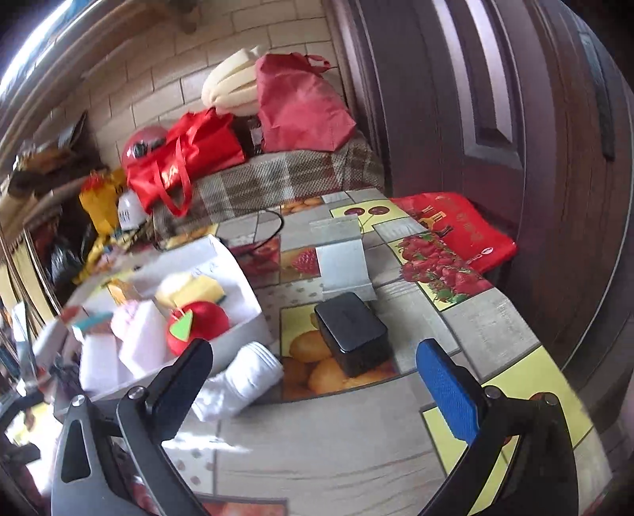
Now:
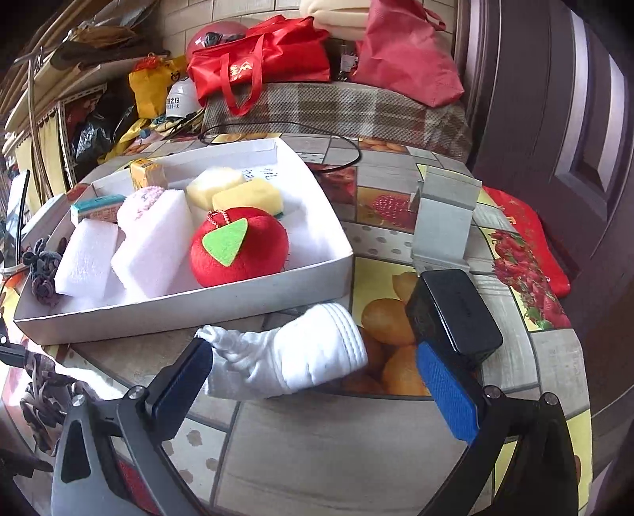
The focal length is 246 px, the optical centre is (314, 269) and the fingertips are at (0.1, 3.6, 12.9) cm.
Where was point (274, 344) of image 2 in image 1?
[227, 376]
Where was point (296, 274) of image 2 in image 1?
[231, 335]
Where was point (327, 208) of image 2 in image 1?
[247, 285]
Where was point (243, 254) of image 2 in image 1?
[193, 331]
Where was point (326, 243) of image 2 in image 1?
[254, 308]
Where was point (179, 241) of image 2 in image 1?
[160, 335]
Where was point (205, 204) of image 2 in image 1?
[171, 305]
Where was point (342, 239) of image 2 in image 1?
[256, 305]
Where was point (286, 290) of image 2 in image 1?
[230, 346]
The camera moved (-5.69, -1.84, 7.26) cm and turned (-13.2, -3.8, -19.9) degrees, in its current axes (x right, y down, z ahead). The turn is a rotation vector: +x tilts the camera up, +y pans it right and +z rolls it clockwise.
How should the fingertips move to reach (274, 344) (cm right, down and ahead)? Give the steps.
Match in image 1: (227, 376)
Lens distortion: too large to triangulate
Depth ≈ 11.5 cm
Right of the camera = (x - centre x) × depth / focal length = (274 - 314) × 11.5 / 246 = -1.9 cm
Down from the camera = (y - centre y) × depth / focal length = (344 - 269) × 11.5 / 246 = 3.5 cm
Offset = (right, down, depth) - fingertips = (-1.9, 3.5, 11.5) - (0.1, 3.6, 12.9) = (-2.0, -0.1, -1.4) cm
Would closing now pinch that exact spot? maybe
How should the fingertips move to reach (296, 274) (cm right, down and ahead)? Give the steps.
Match in image 1: (231, 335)
Lens distortion: too large to triangulate
Depth ≈ 13.8 cm
Right of the camera = (x - centre x) × depth / focal length = (296 - 314) × 13.8 / 246 = -1.0 cm
Down from the camera = (y - centre y) × depth / focal length = (274 - 269) × 13.8 / 246 = 0.3 cm
Offset = (right, down, depth) - fingertips = (-1.0, 0.3, 13.8) - (0.1, 3.6, 12.9) = (-1.1, -3.3, 0.9) cm
Would closing now pinch that exact spot? no
